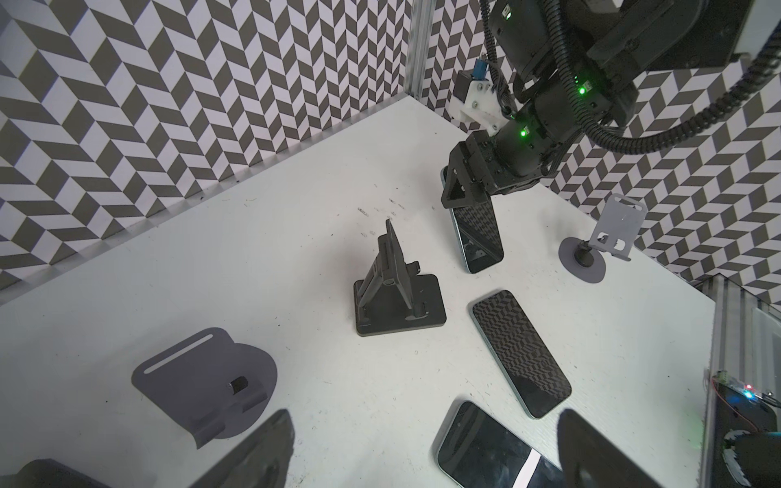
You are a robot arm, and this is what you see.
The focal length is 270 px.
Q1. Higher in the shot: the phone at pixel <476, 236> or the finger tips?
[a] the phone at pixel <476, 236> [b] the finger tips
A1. [a] the phone at pixel <476, 236>

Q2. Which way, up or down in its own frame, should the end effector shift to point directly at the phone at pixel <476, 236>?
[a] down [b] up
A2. [a] down

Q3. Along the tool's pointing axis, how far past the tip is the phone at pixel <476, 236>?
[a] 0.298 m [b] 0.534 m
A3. [a] 0.298 m

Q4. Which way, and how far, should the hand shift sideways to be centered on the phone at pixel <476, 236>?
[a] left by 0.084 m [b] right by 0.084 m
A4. [b] right by 0.084 m

